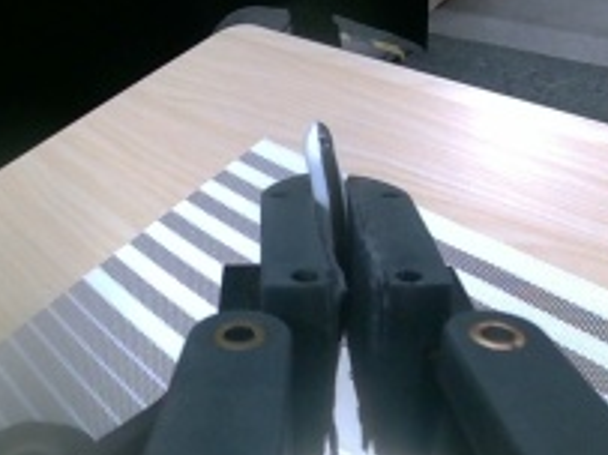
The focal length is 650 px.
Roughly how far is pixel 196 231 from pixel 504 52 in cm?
146.9

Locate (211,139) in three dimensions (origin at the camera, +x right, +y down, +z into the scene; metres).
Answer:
(-0.065, -0.062, 0.449)

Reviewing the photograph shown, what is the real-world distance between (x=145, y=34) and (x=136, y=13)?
54 mm

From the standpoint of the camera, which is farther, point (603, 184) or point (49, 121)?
point (49, 121)

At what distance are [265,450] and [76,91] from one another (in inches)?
56.23

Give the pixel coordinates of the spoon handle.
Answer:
[321,175]

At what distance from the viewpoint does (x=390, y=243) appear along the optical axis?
87mm

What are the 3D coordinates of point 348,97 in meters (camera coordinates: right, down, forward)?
(0.031, -0.092, 0.455)

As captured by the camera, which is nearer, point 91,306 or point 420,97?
point 91,306

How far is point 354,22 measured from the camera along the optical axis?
157.9 cm

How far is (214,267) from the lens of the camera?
1.175ft

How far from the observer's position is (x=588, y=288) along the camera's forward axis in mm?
304

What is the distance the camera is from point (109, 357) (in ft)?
1.071

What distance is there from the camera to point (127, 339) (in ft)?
1.092

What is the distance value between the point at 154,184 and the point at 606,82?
1.354 m

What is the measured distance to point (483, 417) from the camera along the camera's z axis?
63 millimetres

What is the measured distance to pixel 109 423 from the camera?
0.299 meters

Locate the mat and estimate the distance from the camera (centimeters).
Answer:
[136,294], 35.5 centimeters

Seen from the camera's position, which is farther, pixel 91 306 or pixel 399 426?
pixel 91 306
